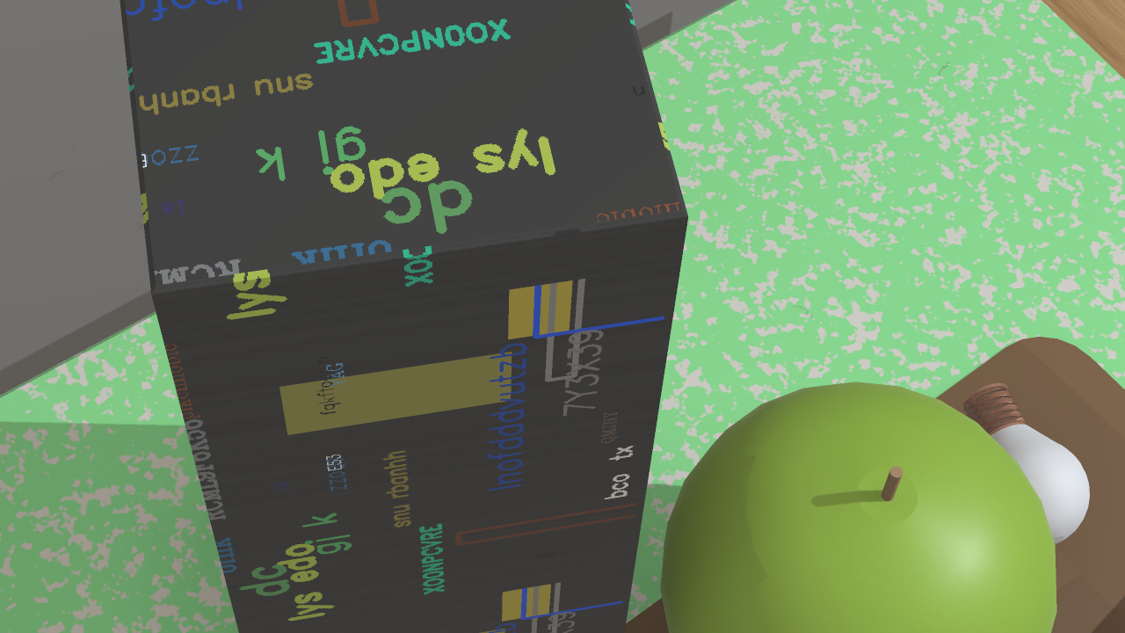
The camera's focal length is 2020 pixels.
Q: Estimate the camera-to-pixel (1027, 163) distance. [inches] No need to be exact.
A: 21
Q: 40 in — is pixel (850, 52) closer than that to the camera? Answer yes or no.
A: Yes
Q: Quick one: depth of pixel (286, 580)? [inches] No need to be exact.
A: 14
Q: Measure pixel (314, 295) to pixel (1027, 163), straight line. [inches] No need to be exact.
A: 12
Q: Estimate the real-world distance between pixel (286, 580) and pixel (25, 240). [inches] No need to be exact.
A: 9
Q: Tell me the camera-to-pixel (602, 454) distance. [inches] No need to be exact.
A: 13
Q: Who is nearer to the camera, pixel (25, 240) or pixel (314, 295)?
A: pixel (314, 295)
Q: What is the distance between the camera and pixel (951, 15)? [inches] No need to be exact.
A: 22
